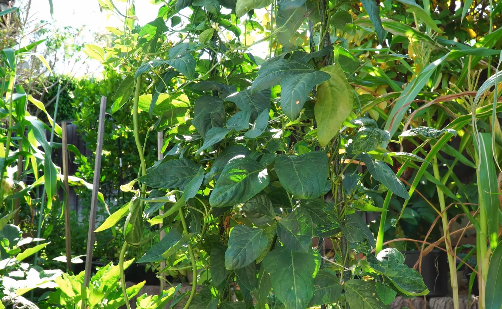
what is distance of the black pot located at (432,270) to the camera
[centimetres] 213.0 cm
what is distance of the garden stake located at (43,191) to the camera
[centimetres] 210.3 cm
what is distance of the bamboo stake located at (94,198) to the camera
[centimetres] 195.8 cm
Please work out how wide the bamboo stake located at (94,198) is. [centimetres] 2.0 cm
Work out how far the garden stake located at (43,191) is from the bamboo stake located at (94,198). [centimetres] 26.1 cm
